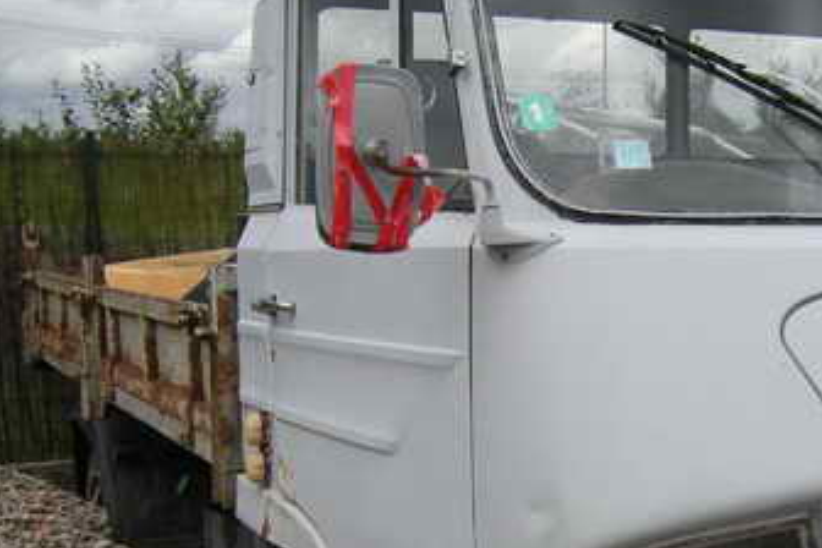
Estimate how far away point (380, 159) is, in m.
2.115
